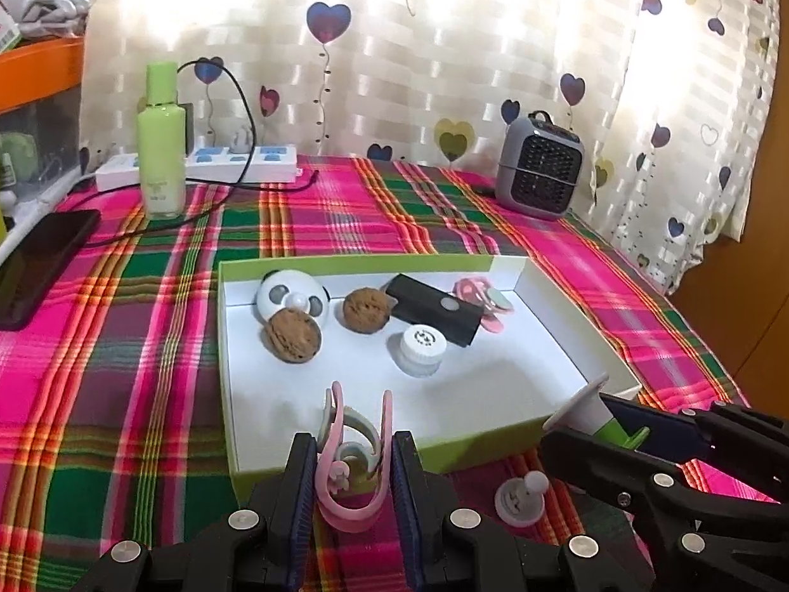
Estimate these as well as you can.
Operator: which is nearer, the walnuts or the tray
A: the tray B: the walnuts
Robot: B
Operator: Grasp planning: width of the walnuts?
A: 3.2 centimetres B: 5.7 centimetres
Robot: A
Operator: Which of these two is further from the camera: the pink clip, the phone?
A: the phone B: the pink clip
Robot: A
